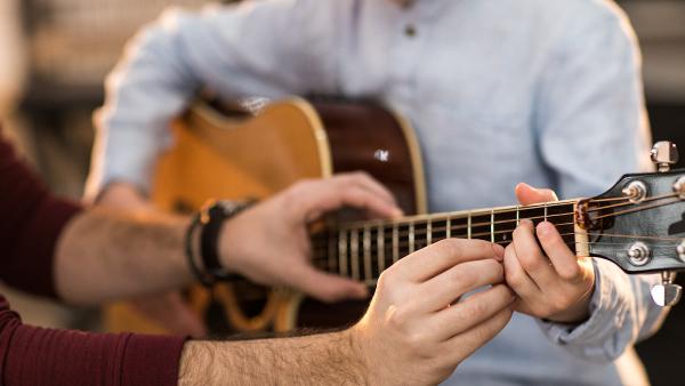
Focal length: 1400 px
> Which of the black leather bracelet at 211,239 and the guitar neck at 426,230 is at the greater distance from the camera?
The black leather bracelet
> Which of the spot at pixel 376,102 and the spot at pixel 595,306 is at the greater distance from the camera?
The spot at pixel 376,102
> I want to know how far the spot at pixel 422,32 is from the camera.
4.2 ft
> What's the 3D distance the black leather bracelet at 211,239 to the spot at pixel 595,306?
1.3 ft
